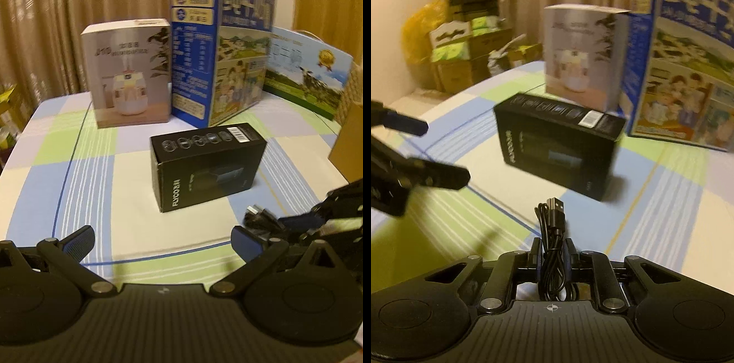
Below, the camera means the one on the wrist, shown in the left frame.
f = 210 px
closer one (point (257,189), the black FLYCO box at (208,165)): The black FLYCO box at (208,165).
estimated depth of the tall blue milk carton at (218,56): 10.4 inches.
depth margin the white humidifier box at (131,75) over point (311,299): 9.6 inches.
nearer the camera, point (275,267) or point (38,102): Point (275,267).
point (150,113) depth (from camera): 13.8 inches.
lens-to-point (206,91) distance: 12.1 inches.
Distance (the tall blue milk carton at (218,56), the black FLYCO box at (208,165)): 7.0 inches.
